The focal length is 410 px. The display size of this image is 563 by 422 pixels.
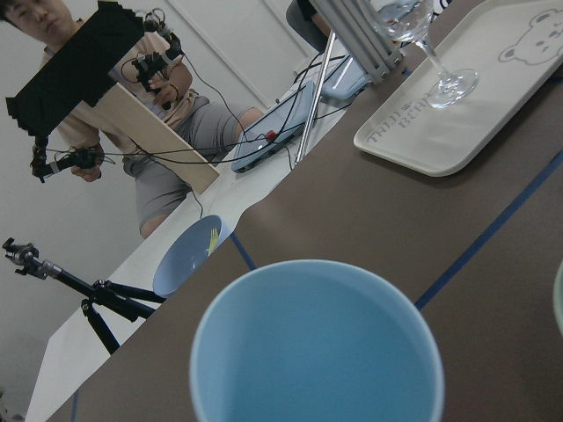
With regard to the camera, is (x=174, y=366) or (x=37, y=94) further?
(x=37, y=94)

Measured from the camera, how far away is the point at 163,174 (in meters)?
1.531

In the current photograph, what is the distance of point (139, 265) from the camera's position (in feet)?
4.073

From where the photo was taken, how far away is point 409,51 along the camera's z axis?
0.698 m

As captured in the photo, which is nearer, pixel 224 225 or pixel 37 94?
pixel 224 225

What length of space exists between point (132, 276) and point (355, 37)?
36.43 inches

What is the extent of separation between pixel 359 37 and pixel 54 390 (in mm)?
1108

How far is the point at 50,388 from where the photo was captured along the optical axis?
108.4 centimetres

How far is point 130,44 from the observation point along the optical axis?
3.589ft

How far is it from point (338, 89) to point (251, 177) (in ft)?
1.038

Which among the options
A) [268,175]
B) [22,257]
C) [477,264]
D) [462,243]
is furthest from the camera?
[268,175]

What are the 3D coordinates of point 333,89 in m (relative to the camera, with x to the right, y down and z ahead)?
(0.130, -0.312, 1.027)

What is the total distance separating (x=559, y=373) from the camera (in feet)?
0.875

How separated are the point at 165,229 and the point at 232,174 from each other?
0.289 meters

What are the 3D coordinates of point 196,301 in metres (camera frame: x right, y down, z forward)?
(-0.135, 0.140, 0.647)

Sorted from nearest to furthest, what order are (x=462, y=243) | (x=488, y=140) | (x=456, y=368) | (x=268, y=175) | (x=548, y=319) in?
(x=548, y=319)
(x=456, y=368)
(x=462, y=243)
(x=488, y=140)
(x=268, y=175)

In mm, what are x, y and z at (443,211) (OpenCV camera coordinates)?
(167, -2, 423)

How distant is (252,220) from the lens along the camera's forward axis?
692 millimetres

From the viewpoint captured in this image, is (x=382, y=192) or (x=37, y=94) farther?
(x=37, y=94)

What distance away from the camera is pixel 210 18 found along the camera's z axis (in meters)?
2.310

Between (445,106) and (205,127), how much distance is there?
1103mm

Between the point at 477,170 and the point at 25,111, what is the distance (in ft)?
3.599

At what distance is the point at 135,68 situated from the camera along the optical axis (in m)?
1.334
